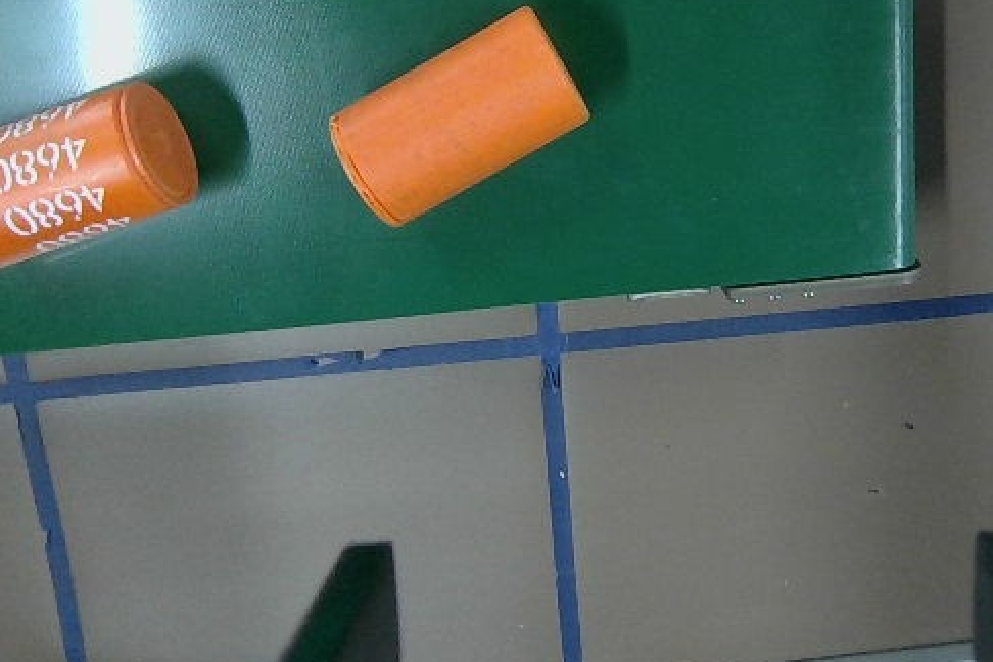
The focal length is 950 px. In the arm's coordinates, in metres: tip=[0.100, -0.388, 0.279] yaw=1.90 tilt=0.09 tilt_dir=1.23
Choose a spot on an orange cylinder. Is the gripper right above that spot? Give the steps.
Orange cylinder: at (76, 170)
Where the gripper would land: (603, 274)
Gap right in the picture ≈ -0.182 m
Gap up in the picture ≈ 0.049 m
Picture right, in the arm's axes = (cos(yaw), sin(yaw)) = (cos(1.90), sin(1.90)) = (-0.323, 0.946)
Picture up, in the arm's axes = (-sin(yaw), cos(yaw)) = (-0.946, -0.323)
Move = gap right · picture right + gap up · picture up = -0.182 · (-0.323, 0.946) + 0.049 · (-0.946, -0.323) = (0.012, -0.188) m
Goal = tip + move = (0.100, -0.388) + (0.012, -0.188) = (0.112, -0.576) m
Distance to move = √(0.012² + (-0.188)²) = 0.188 m
Lined up (within 0.02 m)? 0.188 ≥ 0.02, so no
